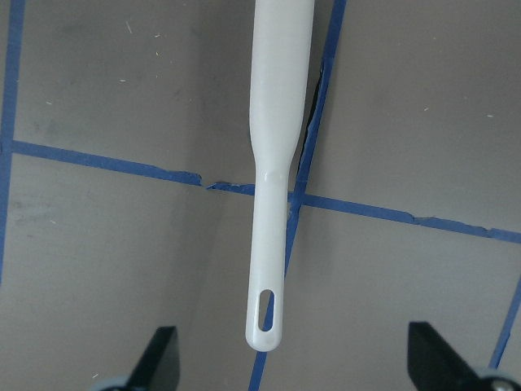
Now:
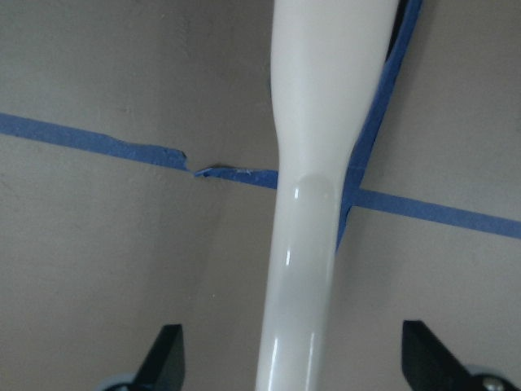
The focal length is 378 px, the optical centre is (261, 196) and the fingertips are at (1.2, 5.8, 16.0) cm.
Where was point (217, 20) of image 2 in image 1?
[219, 102]
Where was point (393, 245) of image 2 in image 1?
[329, 230]
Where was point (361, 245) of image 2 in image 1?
[309, 231]
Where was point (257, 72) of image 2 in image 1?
[242, 128]
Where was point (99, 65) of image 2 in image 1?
[153, 127]
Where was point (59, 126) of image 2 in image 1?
[127, 161]
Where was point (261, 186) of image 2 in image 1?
[246, 194]
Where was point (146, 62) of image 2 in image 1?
[180, 124]
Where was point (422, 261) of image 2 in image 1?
[348, 241]
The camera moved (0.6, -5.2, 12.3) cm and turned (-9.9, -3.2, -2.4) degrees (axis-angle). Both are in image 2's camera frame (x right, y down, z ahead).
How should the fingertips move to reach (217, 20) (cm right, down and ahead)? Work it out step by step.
In image 1: (219, 102)
Lens distortion: small
Without the rotation = (219, 102) rotated by (9.9, 3.2, 2.4) degrees = (244, 28)
Shift in x = 244 - 217 = 27 px
Pixels from centre = 244 - 261 = -17 px
Depth = (focal length × move right - pixels from centre × move ahead) / shift = (378 × 0.6 - (-17) × 12.3) / 27 = (226.8 - (-209.1)) / 27 = 435.9 / 27 = 16.1 cm
Right of the camera = (x - centre x) × depth / focal length = (217 - 261) × 16.1 / 378 = -1.9 cm
Down from the camera = (y - centre y) × depth / focal length = (20 - 196) × 16.1 / 378 = -7.5 cm
Offset = (right, down, depth) - fingertips = (-1.9, -7.5, 16.1) - (1.2, 5.8, 16.0) = (-3.1, -13.3, 0.1) cm
Would closing now pinch that exact spot? no
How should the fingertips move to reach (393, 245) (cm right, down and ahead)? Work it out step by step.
In image 1: (329, 230)
Lens distortion: small
Without the rotation = (329, 230) rotated by (9.9, 3.2, 2.4) degrees = (351, 168)
Shift in y = 168 - 245 = -77 px
Pixels from centre = 168 - 196 = -28 px
Depth = (focal length × move down - pixels from centre × move ahead) / shift = (378 × (-5.2) - (-28) × 12.3) / (-77) = (-1965.6 - (-344.4)) / (-77) = -1621.2 / (-77) = 21.1 cm
Right of the camera = (x - centre x) × depth / focal length = (393 - 261) × 21.1 / 378 = 7.4 cm
Down from the camera = (y - centre y) × depth / focal length = (245 - 196) × 21.1 / 378 = 2.7 cm
Offset = (right, down, depth) - fingertips = (7.4, 2.7, 21.1) - (1.2, 5.8, 16.0) = (6.2, -3.1, 5.1) cm
Would closing now pinch that exact spot? no
